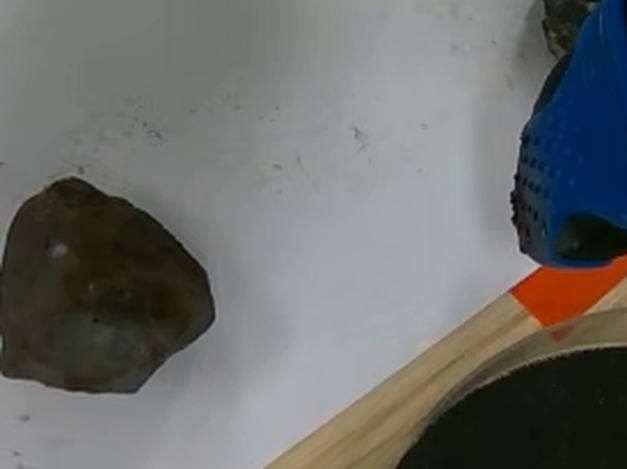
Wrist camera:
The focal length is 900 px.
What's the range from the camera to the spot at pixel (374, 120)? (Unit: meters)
0.131
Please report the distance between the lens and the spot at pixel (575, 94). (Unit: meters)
0.103
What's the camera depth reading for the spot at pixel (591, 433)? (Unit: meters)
0.114
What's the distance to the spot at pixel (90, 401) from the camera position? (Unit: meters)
0.109
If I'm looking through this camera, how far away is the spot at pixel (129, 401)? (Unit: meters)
0.110
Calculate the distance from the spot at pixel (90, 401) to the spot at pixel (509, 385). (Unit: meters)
0.052
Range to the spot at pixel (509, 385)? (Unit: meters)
0.115
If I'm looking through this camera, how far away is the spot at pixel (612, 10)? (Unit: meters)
0.098
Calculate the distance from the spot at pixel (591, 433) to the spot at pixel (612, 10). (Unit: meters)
0.051
